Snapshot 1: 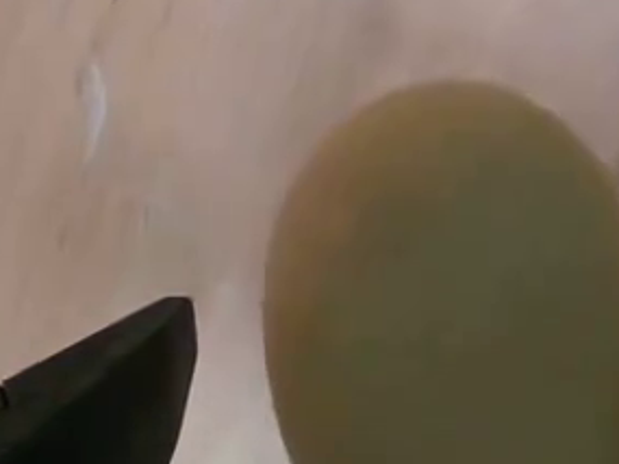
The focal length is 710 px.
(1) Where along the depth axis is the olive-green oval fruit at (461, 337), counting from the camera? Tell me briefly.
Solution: About 8.1 centimeters from the camera.
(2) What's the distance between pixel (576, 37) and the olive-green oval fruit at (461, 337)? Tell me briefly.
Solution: About 6.1 centimeters apart.
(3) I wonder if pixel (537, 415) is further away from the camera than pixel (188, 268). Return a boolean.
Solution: false
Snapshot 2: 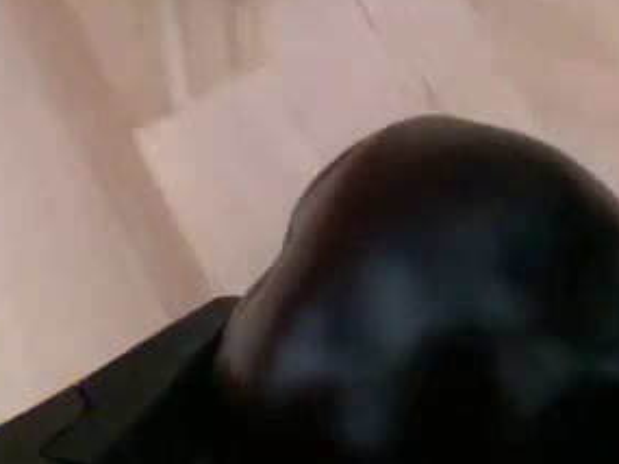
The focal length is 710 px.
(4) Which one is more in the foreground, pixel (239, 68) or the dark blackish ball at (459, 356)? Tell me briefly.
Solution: the dark blackish ball at (459, 356)
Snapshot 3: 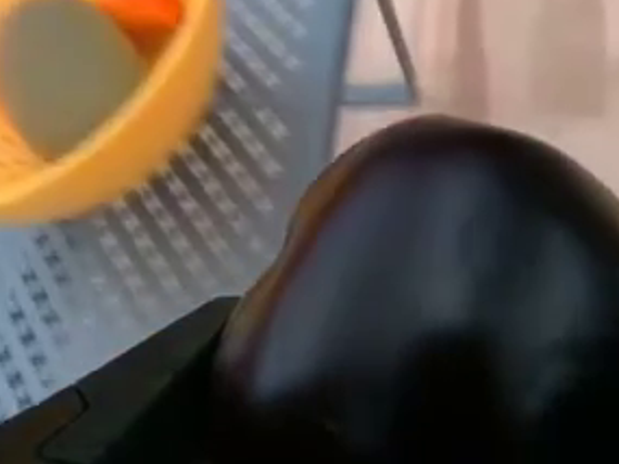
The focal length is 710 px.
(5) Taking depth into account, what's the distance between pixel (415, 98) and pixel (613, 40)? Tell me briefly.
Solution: About 12.6 centimeters, straight-line.
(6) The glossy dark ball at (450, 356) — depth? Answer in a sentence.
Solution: Its depth is about 7.0 centimeters.
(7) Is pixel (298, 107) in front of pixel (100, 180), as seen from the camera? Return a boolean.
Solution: false
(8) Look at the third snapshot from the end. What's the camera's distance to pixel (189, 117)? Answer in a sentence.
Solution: I'd estimate 11.5 centimeters.
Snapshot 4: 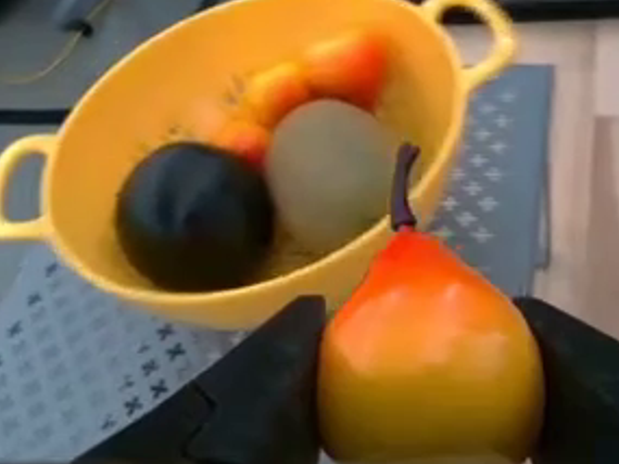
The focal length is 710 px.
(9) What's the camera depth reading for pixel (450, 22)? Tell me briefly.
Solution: Approximately 61.4 centimeters.
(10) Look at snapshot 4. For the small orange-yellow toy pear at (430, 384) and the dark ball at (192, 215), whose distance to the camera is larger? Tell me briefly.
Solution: the dark ball
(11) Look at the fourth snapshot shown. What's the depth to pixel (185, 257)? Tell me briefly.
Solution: Roughly 24.3 centimeters.
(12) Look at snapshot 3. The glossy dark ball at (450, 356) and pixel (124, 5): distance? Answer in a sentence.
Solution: That's roughly 23.0 centimeters.
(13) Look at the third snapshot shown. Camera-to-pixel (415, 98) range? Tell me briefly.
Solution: About 44.5 centimeters from the camera.
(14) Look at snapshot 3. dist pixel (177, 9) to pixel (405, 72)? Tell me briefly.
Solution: Looks like 19.8 centimeters.
